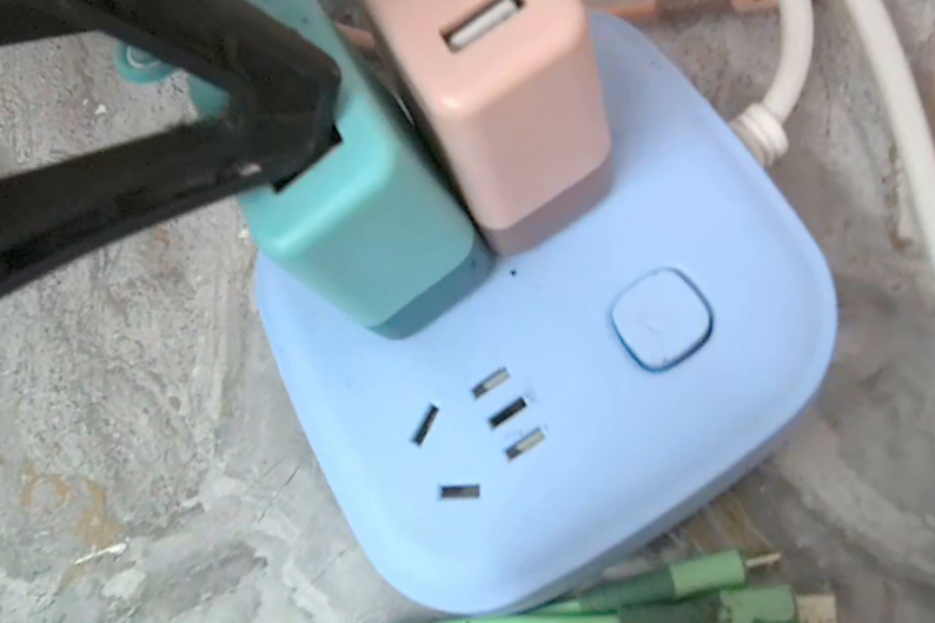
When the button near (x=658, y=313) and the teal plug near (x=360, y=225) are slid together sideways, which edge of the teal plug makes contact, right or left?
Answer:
right
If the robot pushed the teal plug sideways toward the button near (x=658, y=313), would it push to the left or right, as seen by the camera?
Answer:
right
